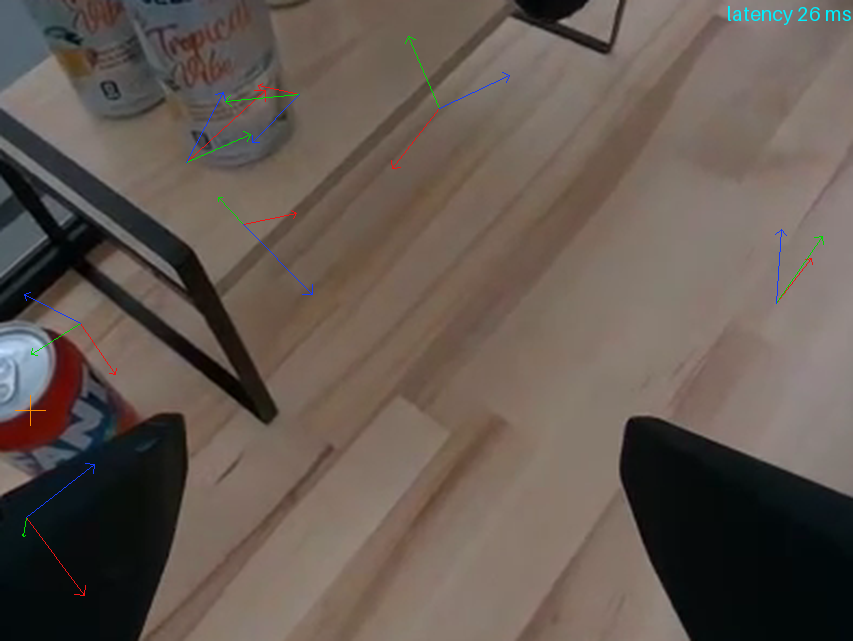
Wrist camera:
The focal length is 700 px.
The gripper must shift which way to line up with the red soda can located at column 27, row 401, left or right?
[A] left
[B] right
[A] left
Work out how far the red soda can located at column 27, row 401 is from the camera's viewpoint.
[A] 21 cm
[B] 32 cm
[B] 32 cm
